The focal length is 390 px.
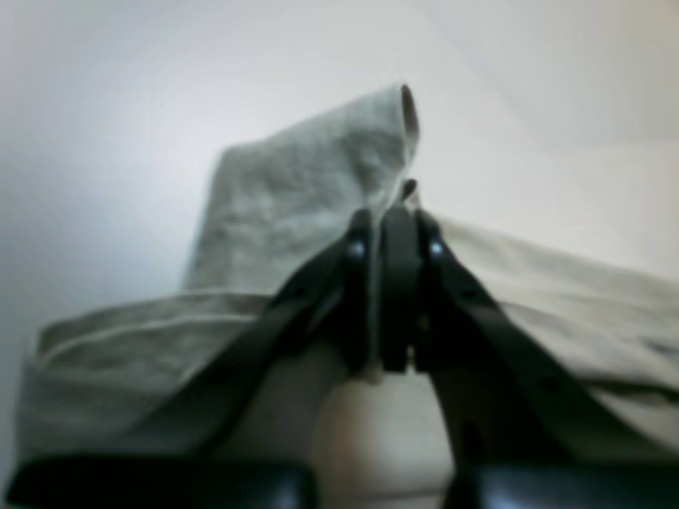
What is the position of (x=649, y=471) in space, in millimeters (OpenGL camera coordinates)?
(32, -23, -36)

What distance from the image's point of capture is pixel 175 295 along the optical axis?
0.549ft

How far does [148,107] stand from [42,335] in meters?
0.11

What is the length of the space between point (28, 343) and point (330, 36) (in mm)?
228

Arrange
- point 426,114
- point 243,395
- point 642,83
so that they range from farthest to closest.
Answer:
point 642,83 → point 426,114 → point 243,395

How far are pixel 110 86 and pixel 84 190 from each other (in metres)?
0.06

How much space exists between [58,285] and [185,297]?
0.155ft

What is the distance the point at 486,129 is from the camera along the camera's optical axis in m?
0.27

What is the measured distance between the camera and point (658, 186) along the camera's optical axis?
1.012ft

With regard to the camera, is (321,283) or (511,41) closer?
(321,283)

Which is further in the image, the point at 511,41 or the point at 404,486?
the point at 511,41

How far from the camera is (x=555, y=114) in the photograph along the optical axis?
29.8 cm

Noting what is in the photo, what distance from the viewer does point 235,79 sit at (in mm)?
221

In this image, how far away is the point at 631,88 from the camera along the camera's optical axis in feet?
1.15

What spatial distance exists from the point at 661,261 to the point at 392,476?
26.9cm

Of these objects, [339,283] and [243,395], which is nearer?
[243,395]

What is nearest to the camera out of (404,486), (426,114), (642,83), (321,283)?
(321,283)

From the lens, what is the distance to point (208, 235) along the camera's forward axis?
0.588 feet

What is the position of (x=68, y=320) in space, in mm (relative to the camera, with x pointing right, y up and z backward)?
(-102, -25, -158)

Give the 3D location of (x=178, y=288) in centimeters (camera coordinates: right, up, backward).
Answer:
(-6.6, -1.4, -16.9)

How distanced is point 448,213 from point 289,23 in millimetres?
155

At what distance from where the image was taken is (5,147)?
0.18 meters

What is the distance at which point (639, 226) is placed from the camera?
0.28 metres
